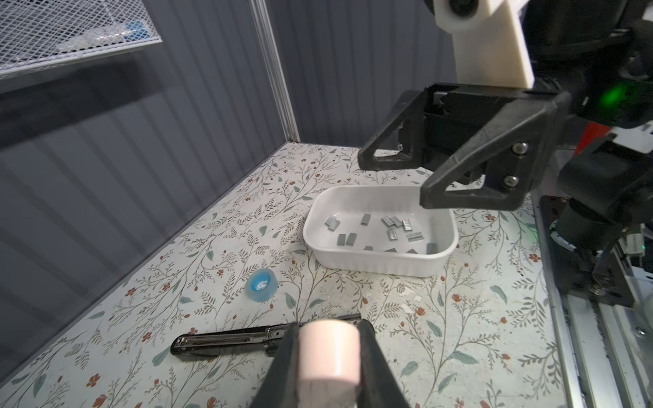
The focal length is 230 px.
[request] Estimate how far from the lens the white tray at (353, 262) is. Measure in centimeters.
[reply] 37.5 cm
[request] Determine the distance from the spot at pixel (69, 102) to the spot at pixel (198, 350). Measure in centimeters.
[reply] 45.7 cm
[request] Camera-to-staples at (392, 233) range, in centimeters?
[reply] 44.1 cm
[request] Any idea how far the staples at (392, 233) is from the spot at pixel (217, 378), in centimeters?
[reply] 34.8 cm
